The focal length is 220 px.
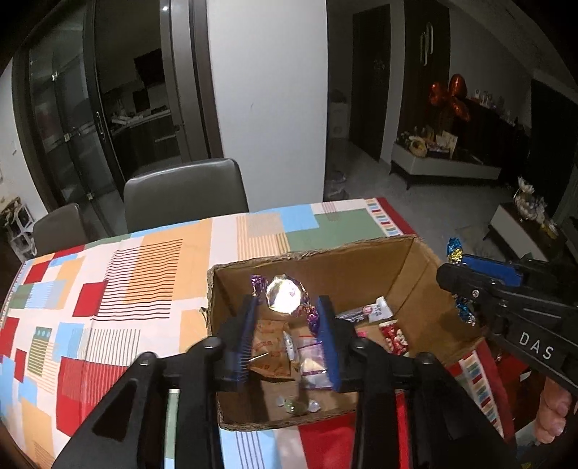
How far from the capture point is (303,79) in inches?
36.05

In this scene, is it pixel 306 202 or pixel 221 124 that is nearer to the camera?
pixel 221 124

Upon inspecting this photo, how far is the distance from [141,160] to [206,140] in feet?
7.923

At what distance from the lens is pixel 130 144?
7.961 ft

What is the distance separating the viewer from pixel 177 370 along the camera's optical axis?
2.71 inches

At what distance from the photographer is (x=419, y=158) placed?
1.731 meters

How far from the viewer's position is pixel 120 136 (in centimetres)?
219.3

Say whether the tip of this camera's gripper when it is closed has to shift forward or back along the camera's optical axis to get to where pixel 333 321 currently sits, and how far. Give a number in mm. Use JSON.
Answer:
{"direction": "back", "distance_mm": 34}

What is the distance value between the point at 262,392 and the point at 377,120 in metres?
2.870

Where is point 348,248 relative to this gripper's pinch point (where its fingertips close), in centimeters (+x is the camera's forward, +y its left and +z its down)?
(9.0, -6.4, -3.1)

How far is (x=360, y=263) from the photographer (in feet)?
0.784

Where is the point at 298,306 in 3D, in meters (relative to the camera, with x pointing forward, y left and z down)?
(0.114, -0.006, 0.032)

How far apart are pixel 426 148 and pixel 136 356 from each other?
2.391 meters

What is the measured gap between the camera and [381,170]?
2313 millimetres

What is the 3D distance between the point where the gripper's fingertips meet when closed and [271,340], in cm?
14.8

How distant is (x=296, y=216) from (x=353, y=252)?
0.298m

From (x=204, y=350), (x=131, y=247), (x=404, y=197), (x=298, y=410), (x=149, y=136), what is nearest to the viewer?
(x=204, y=350)

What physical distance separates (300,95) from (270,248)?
3.178 ft

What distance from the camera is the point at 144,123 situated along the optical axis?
7.571ft

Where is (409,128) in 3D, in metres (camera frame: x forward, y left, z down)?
(1.875, -1.320, -1.254)

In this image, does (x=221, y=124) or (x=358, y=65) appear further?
(x=358, y=65)

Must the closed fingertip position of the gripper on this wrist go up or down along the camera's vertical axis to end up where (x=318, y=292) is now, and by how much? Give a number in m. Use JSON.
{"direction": "down", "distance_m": 0.021}

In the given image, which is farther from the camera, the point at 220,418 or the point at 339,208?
the point at 339,208

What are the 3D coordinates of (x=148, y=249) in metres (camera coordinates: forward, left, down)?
(0.448, 0.322, 0.009)

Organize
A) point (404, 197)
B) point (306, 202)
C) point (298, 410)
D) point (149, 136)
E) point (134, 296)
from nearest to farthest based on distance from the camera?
point (298, 410) < point (134, 296) < point (306, 202) < point (404, 197) < point (149, 136)

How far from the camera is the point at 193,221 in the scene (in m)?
0.507

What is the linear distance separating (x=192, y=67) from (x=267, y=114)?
0.510 meters
